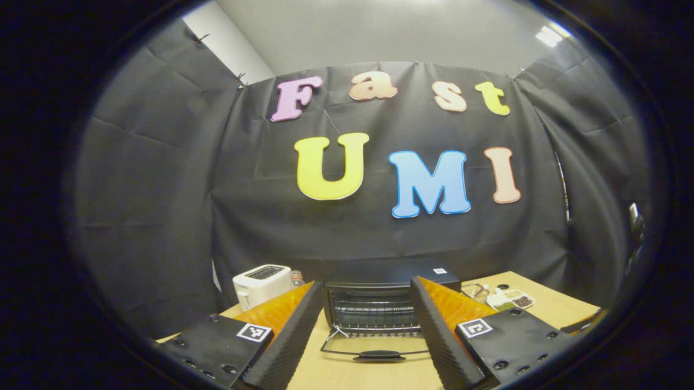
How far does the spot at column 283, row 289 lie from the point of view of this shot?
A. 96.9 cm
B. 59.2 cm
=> B
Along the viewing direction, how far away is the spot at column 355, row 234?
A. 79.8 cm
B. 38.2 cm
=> A
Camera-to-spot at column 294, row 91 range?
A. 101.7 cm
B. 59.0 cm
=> A
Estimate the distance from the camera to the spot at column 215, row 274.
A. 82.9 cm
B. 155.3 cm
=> A
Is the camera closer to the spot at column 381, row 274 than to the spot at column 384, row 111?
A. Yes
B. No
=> A
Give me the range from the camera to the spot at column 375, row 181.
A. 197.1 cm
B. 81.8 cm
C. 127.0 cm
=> B
